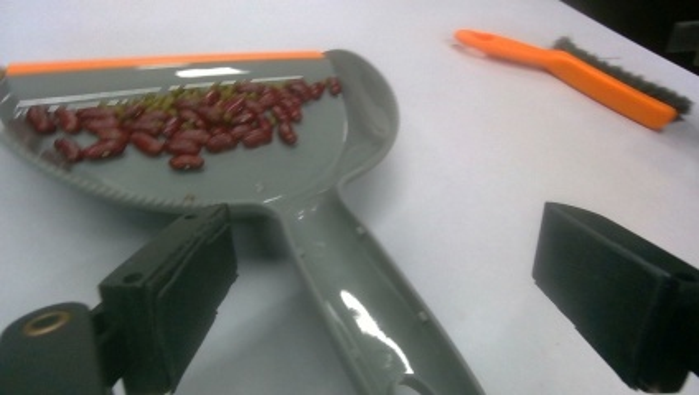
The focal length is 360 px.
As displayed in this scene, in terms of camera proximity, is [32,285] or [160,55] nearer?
[32,285]

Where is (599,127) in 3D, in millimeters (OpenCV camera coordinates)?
(208, -58, 293)

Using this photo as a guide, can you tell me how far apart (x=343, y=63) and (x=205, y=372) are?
185 millimetres

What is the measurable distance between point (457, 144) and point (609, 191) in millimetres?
108

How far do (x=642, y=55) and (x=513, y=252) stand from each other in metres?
0.47

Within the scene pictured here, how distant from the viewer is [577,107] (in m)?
0.31

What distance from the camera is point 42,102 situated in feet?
0.53

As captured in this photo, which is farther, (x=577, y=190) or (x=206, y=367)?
(x=577, y=190)

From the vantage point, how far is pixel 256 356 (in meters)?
0.12

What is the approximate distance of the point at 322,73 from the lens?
0.22m

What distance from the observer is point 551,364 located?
144mm

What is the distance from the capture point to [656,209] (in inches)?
9.26

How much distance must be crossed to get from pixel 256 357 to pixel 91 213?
0.08 meters

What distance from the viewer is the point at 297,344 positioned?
124 mm

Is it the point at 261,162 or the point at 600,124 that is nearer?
the point at 261,162

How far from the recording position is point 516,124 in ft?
0.86

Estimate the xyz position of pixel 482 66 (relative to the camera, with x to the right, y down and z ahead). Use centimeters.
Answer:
(11.9, -11.6, 31.6)

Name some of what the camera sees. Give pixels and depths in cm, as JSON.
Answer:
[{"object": "dustpan", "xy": [249, 157], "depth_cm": 17.4}]
